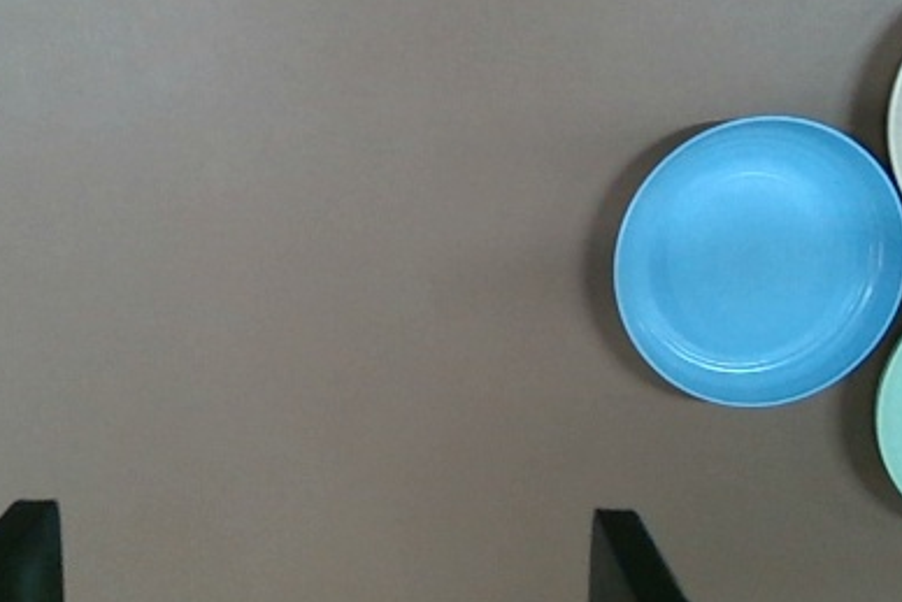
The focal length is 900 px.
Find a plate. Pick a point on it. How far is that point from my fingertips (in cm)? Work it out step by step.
Where the fingertips would meet: pixel (327, 552), depth ~ 16.4 cm
Plate: pixel (761, 249), depth ~ 61.0 cm
Ahead = object depth - fingertip depth = 61.0 - 16.4 = 44.6 cm
Right of the fingertips ~ 26.6 cm
Down from the fingertips ~ -3.7 cm
Total distance = sqrt(ahead**2 + right**2 + down**2) = sqrt(44.6**2 + 26.6**2 + (-3.7)**2) = 52.1 cm
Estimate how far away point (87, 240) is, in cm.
61.2
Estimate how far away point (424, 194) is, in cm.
61.0
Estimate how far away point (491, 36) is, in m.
0.59
